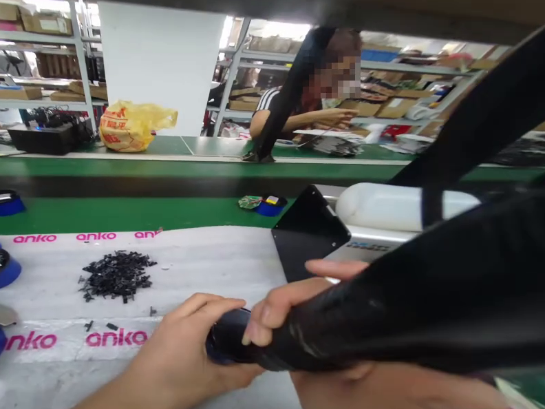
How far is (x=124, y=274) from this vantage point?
0.234 meters

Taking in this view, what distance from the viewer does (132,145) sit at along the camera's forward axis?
587mm

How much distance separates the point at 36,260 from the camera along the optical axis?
0.633 feet

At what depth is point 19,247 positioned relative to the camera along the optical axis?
19.5 centimetres

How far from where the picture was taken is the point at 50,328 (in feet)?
0.498

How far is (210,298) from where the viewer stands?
22.4 cm

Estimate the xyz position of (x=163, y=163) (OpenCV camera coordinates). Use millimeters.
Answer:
(-334, -187, 656)

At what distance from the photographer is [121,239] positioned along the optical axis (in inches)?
11.30

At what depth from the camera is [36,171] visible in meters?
0.419

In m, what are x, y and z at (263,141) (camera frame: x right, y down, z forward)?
(-0.031, -0.263, 0.755)

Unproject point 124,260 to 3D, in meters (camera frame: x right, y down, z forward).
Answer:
(-0.192, 0.106, 0.250)

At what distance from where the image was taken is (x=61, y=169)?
18.36 inches
